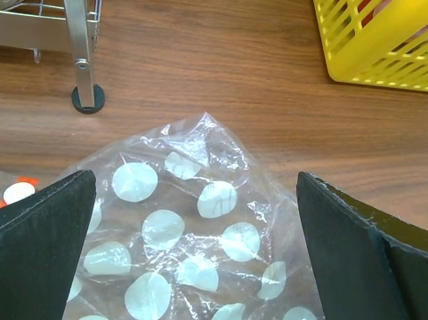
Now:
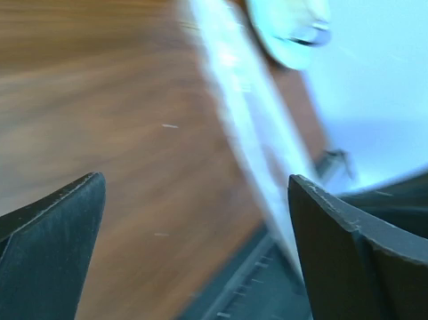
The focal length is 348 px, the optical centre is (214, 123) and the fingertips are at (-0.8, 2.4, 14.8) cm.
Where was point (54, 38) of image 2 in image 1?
[383, 133]
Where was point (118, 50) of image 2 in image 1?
out of view
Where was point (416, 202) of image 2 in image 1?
out of view
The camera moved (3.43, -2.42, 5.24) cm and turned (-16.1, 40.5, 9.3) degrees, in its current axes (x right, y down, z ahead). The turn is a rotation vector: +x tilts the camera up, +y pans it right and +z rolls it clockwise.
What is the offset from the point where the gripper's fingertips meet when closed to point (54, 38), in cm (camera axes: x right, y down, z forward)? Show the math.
Match in image 1: (383, 133)
Lens distortion: small
Corrected for the turn = (383, 133) rotated by (16.1, -40.5, -9.3) degrees = (115, 26)
Disparity in x = 115 - 54 = 61 px
Pixels from centre = 115 - 214 = -99 px
Depth = (focal length * move right - pixels from centre * move ahead) / disparity = (348 * 3.43 - (-99) * 5.24) / 61 = (1193.64 - (-518.76)) / 61 = 1712.4 / 61 = 28.1 cm
Right of the camera = (x - centre x) * depth / focal length = (54 - 214) * 28.1 / 348 = -12.9 cm
Down from the camera = (y - centre y) * depth / focal length = (38 - 123) * 28.1 / 348 = -6.9 cm
Offset = (right, down, depth) - fingertips = (-12.9, -6.9, 28.1) - (-0.8, 2.4, 14.8) = (-12.1, -9.3, 13.3) cm
If I closed now, would that point be between the fingertips? no
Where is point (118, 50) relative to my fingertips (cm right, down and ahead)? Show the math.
Match in image 1: out of view, so can't triangulate
Depth by eye ~ 34.1 cm
Right of the camera = (x - centre x) * depth / focal length = (118 - 214) * 34.1 / 348 = -9.4 cm
Down from the camera = (y - centre y) * depth / focal length = (50 - 123) * 34.1 / 348 = -7.2 cm
Offset = (right, down, depth) - fingertips = (-9.4, -7.2, 34.1) - (-0.8, 2.4, 14.8) = (-8.6, -9.6, 19.3) cm
If I closed now, would that point be between the fingertips? no
